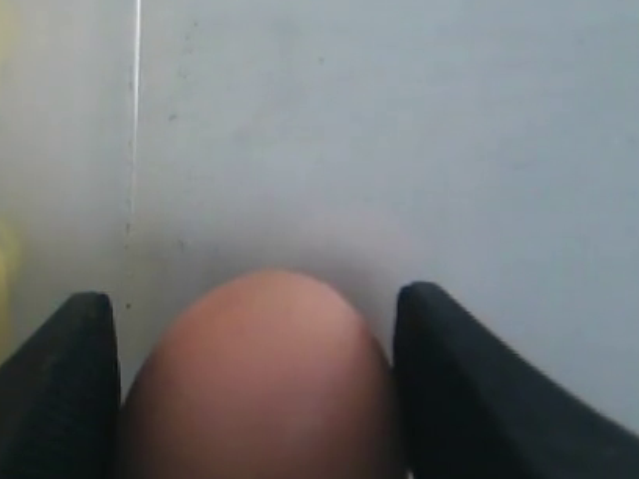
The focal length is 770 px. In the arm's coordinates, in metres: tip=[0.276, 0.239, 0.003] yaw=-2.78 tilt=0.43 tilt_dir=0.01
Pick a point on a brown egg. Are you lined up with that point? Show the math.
Brown egg: at (260, 415)
Spot straight below the gripper: (257, 345)
Offset right in the image ~ 0.009 m
Offset up in the image ~ 0.003 m
Image right, in the arm's axes = (cos(yaw), sin(yaw)) = (cos(-2.78), sin(-2.78)) = (-0.935, -0.354)
Image up, in the arm's axes = (-sin(yaw), cos(yaw)) = (0.354, -0.935)
Move = offset right * image right + offset up * image up = 0.009 * (-0.935, -0.354) + 0.003 * (0.354, -0.935) = (-0.007, -0.006) m
Target = tip + move = (0.276, 0.239) + (-0.007, -0.006) = (0.269, 0.233) m
Length of the move = sqrt((-0.007)**2 + (-0.006)**2) = 0.009 m
Lined up (within 0.02 m)? 0.009 < 0.02, so yes
